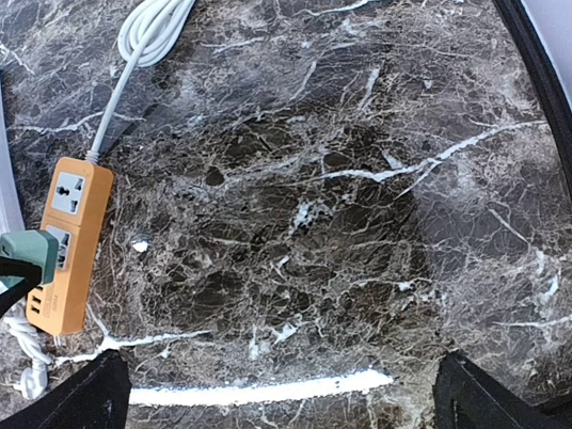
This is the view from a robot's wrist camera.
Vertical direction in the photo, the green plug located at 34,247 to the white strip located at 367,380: down.
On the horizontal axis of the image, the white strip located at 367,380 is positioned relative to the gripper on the right.
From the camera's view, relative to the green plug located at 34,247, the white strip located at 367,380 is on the right.
